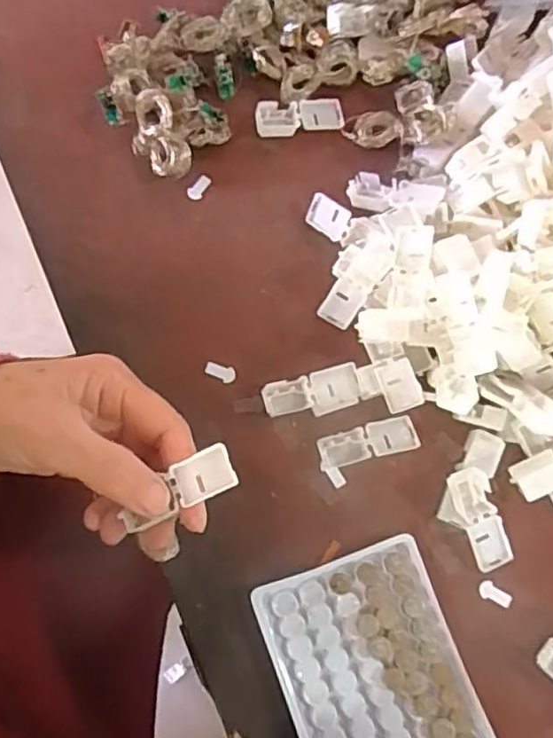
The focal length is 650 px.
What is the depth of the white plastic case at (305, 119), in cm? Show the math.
Endpoints: (254, 120), (344, 116)
Physical size: about 5.7 cm
Apparent size = sqrt((344 - 254)^2 + (120 - 116)^2) = 90 px
Distance from the camera = focal length * physical size / apparent size = 650 * 5.7 / 90 = 41.2 cm
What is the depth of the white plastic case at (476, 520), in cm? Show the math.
Endpoints: (462, 469), (495, 569)
Physical size: about 5.8 cm
Apparent size = sqrt((495 - 462)^2 + (569 - 469)^2) = 105 px
Distance from the camera = focal length * physical size / apparent size = 650 * 5.8 / 105 = 35.9 cm
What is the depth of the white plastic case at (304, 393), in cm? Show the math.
Endpoints: (264, 407), (358, 382)
Physical size: about 5.6 cm
Apparent size = sqrt((358 - 264)^2 + (407 - 382)^2) = 97 px
Distance from the camera = focal length * physical size / apparent size = 650 * 5.6 / 97 = 37.5 cm
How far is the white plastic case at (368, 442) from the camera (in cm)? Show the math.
Endpoints: (319, 454), (415, 430)
Physical size: about 5.7 cm
Apparent size = sqrt((415 - 319)^2 + (454 - 430)^2) = 99 px
Distance from the camera = focal length * physical size / apparent size = 650 * 5.7 / 99 = 37.4 cm
